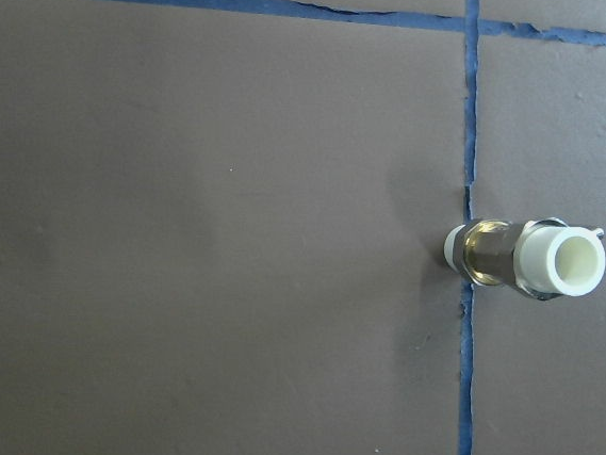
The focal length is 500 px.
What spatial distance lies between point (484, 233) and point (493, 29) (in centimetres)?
14.4

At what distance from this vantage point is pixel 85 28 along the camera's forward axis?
0.930 feet

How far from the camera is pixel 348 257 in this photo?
12.30 inches

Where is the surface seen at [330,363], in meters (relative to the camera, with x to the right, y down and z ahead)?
(0.017, 0.085, 0.311)

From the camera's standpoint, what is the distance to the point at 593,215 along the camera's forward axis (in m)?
0.34

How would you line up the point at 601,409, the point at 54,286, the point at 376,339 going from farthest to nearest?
1. the point at 601,409
2. the point at 376,339
3. the point at 54,286

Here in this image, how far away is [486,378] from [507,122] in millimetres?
172

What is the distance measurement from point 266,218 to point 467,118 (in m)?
0.15

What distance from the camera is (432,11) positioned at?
1.053 feet

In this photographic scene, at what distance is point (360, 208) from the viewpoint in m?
0.31

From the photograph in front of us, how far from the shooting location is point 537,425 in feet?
1.10

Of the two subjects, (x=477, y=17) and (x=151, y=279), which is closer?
(x=151, y=279)

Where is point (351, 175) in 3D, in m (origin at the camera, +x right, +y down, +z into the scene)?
(0.031, -0.033, 0.312)

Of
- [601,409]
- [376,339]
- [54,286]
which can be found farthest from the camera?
[601,409]

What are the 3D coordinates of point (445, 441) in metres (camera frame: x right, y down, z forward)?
(0.094, 0.140, 0.324)

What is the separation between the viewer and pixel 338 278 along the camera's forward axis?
311 millimetres

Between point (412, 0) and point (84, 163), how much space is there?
0.745ft

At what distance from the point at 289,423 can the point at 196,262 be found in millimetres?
114

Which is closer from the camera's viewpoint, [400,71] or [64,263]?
[64,263]

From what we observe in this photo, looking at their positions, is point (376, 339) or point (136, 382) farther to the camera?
point (376, 339)

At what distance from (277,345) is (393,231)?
0.336 ft

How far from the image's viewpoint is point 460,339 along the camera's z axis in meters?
0.33

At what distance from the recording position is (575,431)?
0.34m
